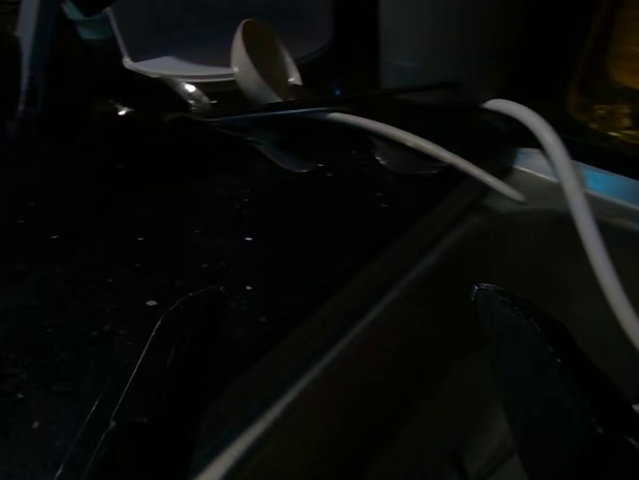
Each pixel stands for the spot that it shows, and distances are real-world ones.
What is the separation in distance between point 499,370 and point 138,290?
170 millimetres

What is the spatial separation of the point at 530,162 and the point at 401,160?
0.11 m

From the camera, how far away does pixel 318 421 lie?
0.715 feet

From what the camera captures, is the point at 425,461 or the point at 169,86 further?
the point at 169,86

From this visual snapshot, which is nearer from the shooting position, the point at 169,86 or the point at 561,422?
the point at 561,422

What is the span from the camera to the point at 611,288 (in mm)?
268

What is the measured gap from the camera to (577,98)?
0.31 metres

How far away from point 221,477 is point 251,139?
0.719 feet

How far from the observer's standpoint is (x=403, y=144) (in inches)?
11.25

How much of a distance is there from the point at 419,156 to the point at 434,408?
0.21m

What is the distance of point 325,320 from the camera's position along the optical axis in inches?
8.20

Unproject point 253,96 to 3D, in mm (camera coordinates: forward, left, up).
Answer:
(330, 53, 114)

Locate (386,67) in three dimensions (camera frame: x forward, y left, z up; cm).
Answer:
(34.4, -5.5, 14.3)

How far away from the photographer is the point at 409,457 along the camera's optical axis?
0.33m

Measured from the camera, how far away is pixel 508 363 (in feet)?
0.29

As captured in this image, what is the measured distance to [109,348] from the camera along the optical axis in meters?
0.18

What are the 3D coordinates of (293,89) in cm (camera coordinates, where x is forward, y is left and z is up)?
(34.8, 2.2, 12.6)

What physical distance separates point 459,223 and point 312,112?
131 mm

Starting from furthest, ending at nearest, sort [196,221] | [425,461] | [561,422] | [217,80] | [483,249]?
[217,80] > [425,461] > [483,249] > [196,221] > [561,422]

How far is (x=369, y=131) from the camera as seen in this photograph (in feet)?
0.96

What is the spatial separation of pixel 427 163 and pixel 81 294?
218mm

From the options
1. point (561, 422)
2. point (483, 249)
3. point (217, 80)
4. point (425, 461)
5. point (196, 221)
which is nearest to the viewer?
point (561, 422)

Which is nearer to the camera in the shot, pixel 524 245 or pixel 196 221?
pixel 196 221
